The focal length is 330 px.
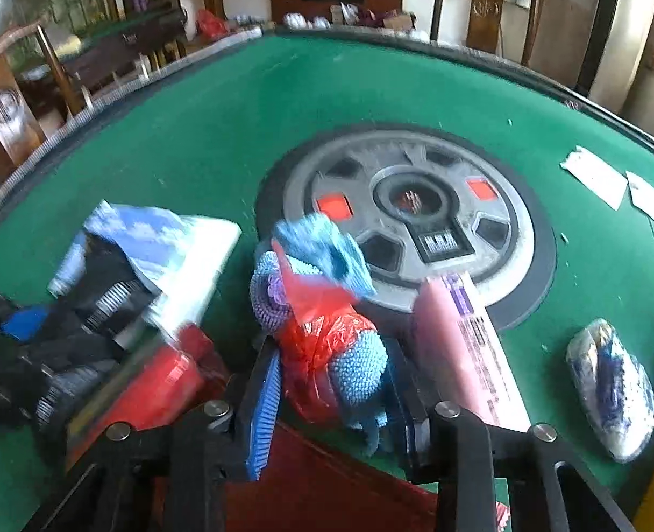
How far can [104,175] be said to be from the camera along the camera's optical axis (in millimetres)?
276

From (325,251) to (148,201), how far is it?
0.588 feet

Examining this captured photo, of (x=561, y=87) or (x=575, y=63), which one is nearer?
(x=561, y=87)

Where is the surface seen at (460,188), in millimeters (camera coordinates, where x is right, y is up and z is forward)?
(107, 63, 248)

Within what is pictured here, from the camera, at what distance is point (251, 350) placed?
0.170 metres

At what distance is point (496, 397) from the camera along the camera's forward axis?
0.099 metres

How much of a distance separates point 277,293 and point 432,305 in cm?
6.0

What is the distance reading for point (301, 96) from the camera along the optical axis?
0.357 m

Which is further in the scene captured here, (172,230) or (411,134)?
(411,134)

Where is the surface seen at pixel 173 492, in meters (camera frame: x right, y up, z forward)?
(-0.030, -0.044, 0.048)

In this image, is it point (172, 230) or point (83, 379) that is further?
point (172, 230)

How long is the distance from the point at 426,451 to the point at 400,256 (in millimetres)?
151

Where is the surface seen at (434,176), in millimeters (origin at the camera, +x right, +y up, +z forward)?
(88, 73, 257)

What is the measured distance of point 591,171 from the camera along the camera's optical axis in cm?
28.0

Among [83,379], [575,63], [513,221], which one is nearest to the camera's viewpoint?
[83,379]

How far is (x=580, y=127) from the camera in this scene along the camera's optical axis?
1.148ft

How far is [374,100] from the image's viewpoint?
0.347 m

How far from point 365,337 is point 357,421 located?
1.08 inches

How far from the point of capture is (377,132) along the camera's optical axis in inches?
11.85

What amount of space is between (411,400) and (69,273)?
0.732ft

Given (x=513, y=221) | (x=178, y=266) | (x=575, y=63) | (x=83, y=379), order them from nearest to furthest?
(x=83, y=379)
(x=178, y=266)
(x=513, y=221)
(x=575, y=63)

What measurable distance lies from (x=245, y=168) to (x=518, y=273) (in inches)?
8.95

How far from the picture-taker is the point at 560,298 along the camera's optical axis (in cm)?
18.5
